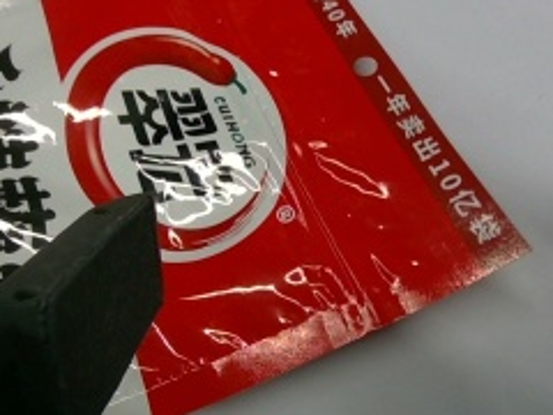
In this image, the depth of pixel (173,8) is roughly 18 cm.
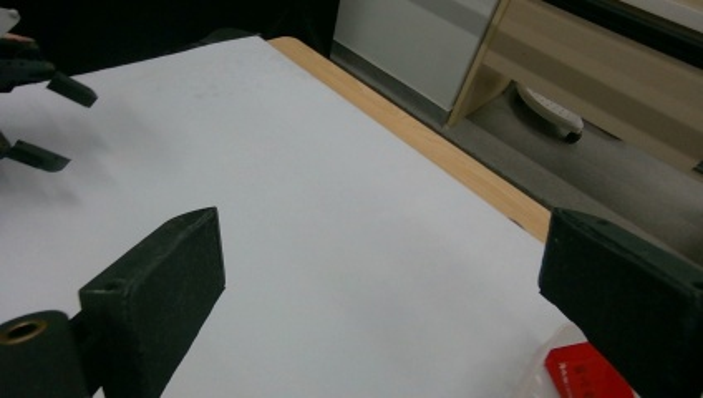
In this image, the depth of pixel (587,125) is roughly 185 cm.
